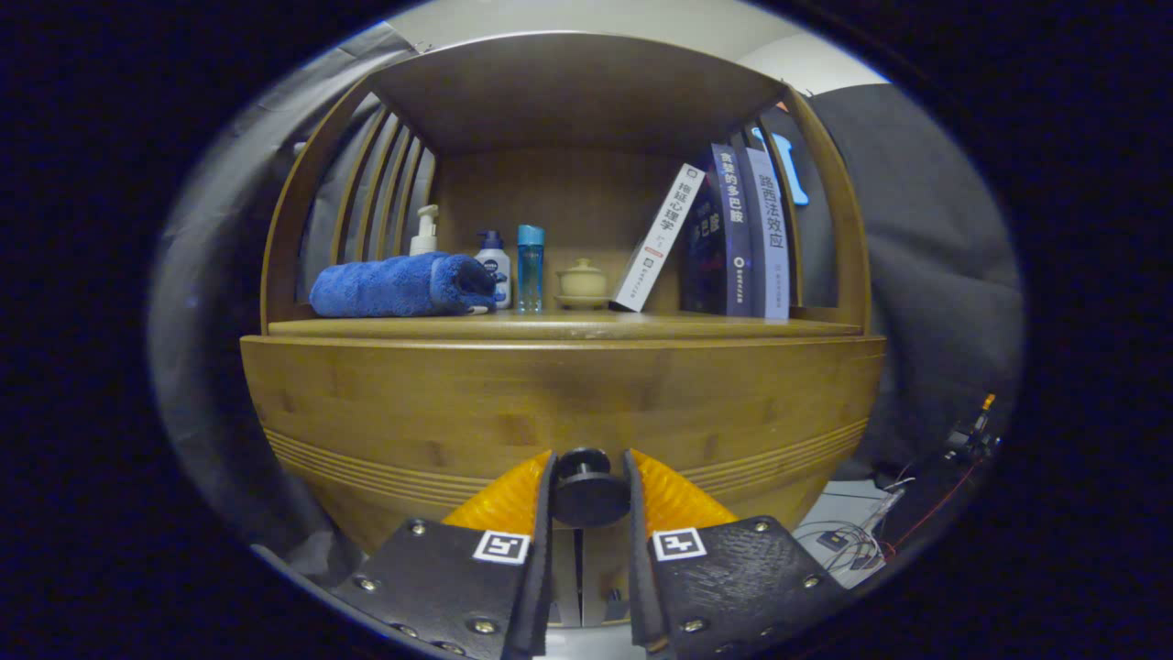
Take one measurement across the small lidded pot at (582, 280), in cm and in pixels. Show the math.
Real size ~ 6.7 cm
Edges: (559, 283), (607, 283)
Size in the image = 607 - 559 = 48 px
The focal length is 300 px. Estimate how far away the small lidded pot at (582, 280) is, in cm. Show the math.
Distance = focal length * real size / size in the image = 300 * 6.7 / 48 = 41.9 cm
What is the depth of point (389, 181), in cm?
29.3
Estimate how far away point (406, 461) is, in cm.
15.2
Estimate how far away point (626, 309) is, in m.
0.372
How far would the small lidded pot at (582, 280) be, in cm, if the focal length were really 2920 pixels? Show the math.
Distance = focal length * real size / size in the image = 2920 * 6.7 / 48 = 407.6 cm
